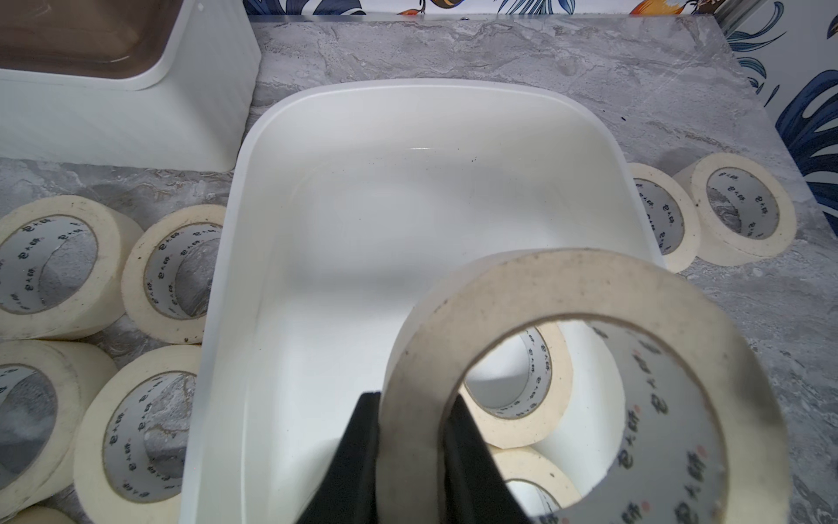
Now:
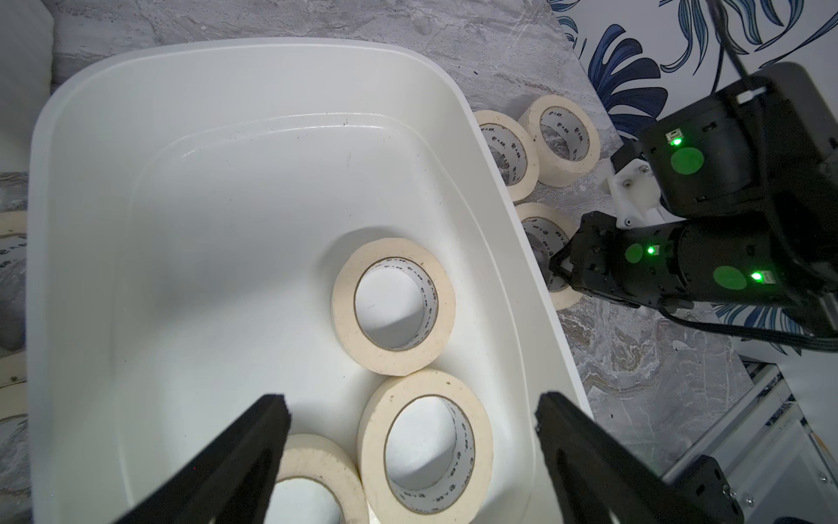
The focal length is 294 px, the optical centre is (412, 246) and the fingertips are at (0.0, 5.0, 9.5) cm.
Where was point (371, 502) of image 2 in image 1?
out of view
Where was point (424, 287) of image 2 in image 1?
[534, 350]
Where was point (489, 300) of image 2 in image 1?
[612, 387]
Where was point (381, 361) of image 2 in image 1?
[479, 423]
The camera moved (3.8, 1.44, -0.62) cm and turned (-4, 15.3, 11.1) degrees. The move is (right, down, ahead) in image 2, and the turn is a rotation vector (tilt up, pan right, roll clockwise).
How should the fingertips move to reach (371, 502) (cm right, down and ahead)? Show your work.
Match in image 1: out of view, so can't triangulate
Depth by eye ≈ 22.5 cm
Right of the camera ≈ -3.2 cm
Down from the camera ≈ 18.4 cm
From the fingertips = (right, down, depth) - fingertips = (-3.2, 18.4, 22.5) - (0.0, 5.0, 9.5) = (-3.2, 13.4, 13.0) cm
Between the fingers? no
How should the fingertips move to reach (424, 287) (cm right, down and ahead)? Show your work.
Match in image 1: (534, 350)
Lens distortion: small
Without the rotation = (534, 350) rotated by (4, -15.3, -11.1) degrees = (462, 305)
Disparity in x = 462 - 424 = 38 px
Pixels from centre = 462 - 412 = 50 px
Depth = (focal length × move right - pixels from centre × move ahead) / disparity = (294 × 3.8 - 50 × (-0.62)) / 38 = (1117.2 - (-31)) / 38 = 1148.2 / 38 = 30.2 cm
Right of the camera ≈ 1.3 cm
Down from the camera ≈ 4.0 cm
From the fingertips = (right, down, depth) - fingertips = (1.3, 4.0, 30.2) - (0.0, 5.0, 9.5) = (1.3, -1.0, 20.7) cm
Between the fingers? no
